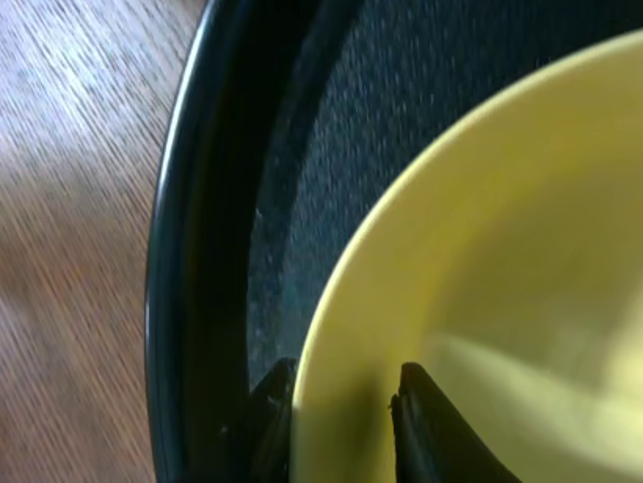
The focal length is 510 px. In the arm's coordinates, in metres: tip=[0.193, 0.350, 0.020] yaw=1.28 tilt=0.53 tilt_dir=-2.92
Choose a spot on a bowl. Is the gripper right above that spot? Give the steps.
Bowl: at (595, 261)
Spot straight below the gripper: (377, 347)
Error right in the image ≈ 0.046 m
Error up in the image ≈ 0.023 m
Image right, in the arm's axes = (cos(yaw), sin(yaw)) = (cos(1.28), sin(1.28)) = (0.287, 0.958)
Image up, in the arm's axes = (-sin(yaw), cos(yaw)) = (-0.958, 0.287)
Move = error right × image right + error up × image up = 0.046 × (0.287, 0.958) + 0.023 × (-0.958, 0.287) = (-0.009, 0.051) m
Goal = tip + move = (0.193, 0.350) + (-0.009, 0.051) = (0.184, 0.401) m
Length of the move = √((-0.009)² + 0.051²) = 0.052 m
Lined up (within 0.02 m)? 0.052 ≥ 0.02, so no
